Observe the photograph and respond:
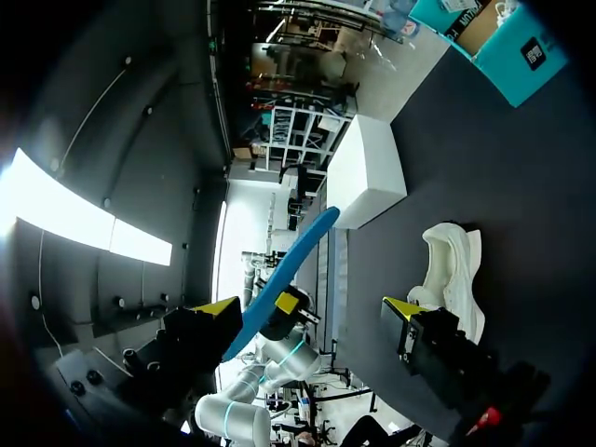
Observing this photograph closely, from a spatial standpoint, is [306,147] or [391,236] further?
[306,147]

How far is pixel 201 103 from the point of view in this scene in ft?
8.97

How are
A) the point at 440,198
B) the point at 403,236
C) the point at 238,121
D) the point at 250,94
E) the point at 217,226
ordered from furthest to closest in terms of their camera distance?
the point at 217,226
the point at 238,121
the point at 250,94
the point at 403,236
the point at 440,198

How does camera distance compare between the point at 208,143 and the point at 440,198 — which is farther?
the point at 208,143

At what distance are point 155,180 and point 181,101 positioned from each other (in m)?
1.53

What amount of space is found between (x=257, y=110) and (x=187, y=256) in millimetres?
3796

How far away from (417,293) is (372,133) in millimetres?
508

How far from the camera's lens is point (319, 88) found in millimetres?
2940

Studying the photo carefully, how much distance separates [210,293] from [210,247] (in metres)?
1.17

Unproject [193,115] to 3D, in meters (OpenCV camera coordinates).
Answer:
(-2.355, -2.247, 2.875)

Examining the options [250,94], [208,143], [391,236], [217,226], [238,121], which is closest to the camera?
[391,236]

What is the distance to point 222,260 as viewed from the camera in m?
4.51

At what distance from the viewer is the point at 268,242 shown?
157.29 inches

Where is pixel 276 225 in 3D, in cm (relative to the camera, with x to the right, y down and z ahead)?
(-82.8, -7.8, 447.7)

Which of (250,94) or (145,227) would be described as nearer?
(145,227)

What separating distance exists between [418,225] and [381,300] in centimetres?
29.3

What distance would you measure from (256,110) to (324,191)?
98.31 inches

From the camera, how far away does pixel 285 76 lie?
9.358 feet

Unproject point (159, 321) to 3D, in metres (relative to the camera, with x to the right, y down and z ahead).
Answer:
(-2.503, 1.522, 2.217)

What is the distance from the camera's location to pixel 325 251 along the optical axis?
1371 mm

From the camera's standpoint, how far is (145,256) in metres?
1.46

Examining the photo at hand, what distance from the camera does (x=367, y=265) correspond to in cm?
74.4

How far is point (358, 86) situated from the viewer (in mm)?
2814
